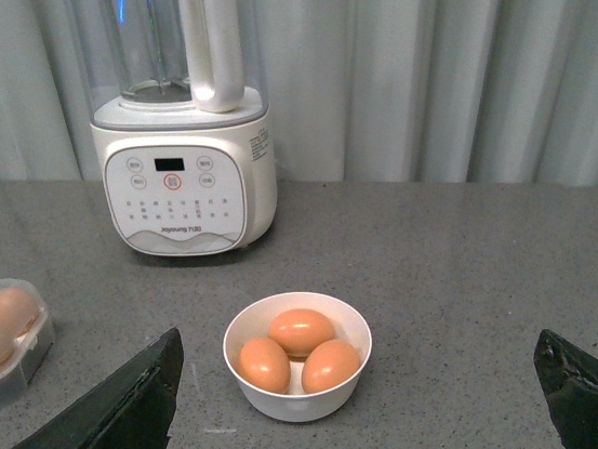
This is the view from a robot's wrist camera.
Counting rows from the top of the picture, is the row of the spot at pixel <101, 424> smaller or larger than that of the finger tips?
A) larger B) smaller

A

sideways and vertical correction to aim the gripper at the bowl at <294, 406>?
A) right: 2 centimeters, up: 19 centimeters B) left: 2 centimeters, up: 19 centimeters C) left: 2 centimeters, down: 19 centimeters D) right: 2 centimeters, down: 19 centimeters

C

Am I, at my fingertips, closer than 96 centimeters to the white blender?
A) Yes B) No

A

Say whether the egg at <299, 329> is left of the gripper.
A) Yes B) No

A

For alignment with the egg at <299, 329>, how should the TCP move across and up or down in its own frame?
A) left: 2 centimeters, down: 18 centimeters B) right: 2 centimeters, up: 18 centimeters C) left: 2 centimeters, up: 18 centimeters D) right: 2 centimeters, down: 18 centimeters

A

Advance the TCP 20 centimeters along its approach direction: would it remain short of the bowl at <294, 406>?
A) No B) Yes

A

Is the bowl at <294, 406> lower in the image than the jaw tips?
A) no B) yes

B

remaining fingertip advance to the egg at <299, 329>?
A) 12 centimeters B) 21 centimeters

B

